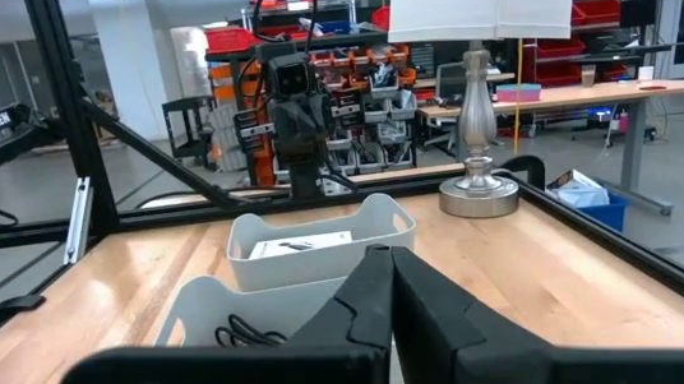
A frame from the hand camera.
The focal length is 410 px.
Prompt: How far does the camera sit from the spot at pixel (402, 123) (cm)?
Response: 217.8

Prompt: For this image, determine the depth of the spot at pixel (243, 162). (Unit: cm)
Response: 260.3

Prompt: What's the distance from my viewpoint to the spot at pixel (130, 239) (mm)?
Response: 689

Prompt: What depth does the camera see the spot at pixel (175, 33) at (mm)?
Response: 4400

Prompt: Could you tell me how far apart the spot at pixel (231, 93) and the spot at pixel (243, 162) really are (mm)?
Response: 423

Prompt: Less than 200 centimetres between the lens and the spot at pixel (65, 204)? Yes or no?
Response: No.

